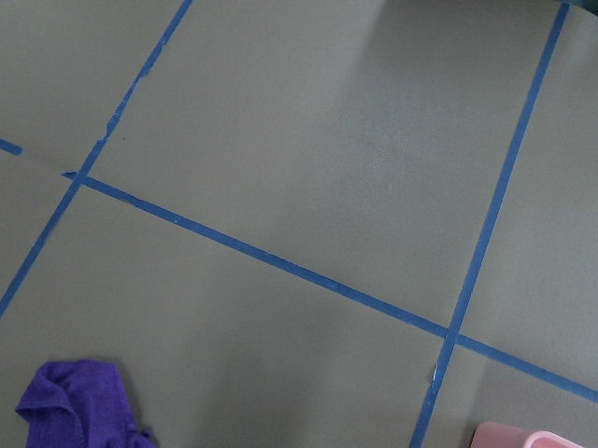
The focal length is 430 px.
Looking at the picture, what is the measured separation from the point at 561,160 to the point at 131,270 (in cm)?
44.8

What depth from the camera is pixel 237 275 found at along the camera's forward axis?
41.6 centimetres

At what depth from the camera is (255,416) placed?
0.38m

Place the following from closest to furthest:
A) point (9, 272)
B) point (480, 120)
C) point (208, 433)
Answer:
point (208, 433) → point (9, 272) → point (480, 120)

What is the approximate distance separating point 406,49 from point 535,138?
0.17 meters

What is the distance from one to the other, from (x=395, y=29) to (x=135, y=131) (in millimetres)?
308

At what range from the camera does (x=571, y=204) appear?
434 mm

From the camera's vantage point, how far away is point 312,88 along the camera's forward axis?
0.47 meters

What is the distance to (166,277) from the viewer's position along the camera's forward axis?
0.42 meters

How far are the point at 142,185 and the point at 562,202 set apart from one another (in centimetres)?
42.6

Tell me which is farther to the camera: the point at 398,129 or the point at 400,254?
the point at 398,129

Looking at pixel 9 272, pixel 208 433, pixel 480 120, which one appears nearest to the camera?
pixel 208 433

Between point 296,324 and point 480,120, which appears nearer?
point 296,324

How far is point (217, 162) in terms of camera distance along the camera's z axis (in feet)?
1.47

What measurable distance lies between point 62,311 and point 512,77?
521 mm

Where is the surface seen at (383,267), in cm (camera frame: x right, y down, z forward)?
(8.1, 4.3, 41.8)

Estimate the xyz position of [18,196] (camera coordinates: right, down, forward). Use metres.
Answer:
(-0.285, -0.027, 0.436)

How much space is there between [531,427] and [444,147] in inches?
10.82

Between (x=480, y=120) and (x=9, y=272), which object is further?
(x=480, y=120)

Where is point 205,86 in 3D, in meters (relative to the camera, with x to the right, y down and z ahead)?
(-0.103, -0.148, 0.470)

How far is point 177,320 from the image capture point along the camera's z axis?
405 millimetres

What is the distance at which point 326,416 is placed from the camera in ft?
1.26

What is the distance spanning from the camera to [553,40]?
48.3cm
